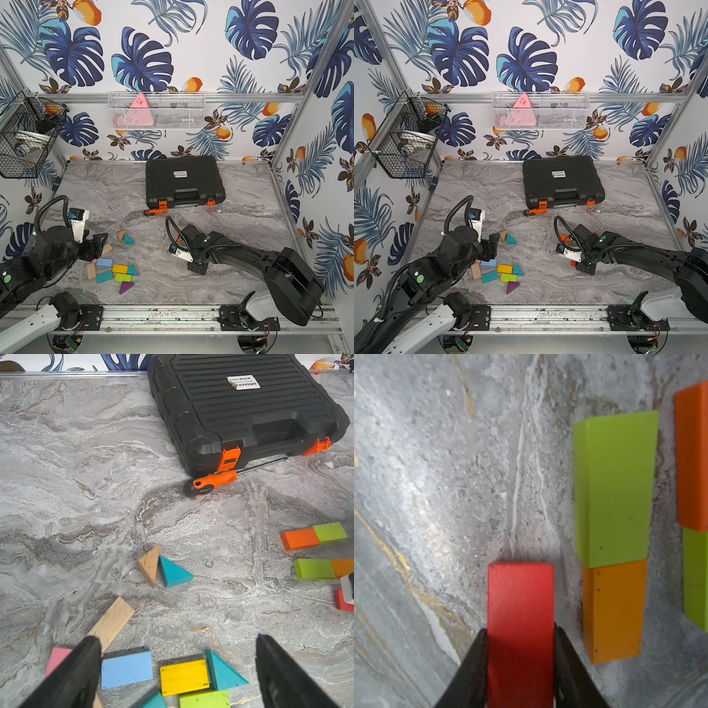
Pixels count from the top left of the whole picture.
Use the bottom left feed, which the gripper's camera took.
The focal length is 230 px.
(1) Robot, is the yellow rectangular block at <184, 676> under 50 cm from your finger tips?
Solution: Yes
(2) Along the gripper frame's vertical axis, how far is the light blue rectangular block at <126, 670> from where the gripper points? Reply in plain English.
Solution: Roughly 18.7 cm down.
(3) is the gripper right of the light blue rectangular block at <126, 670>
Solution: Yes
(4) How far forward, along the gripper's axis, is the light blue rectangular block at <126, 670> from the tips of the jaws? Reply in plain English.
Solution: I'd say 10.6 cm.
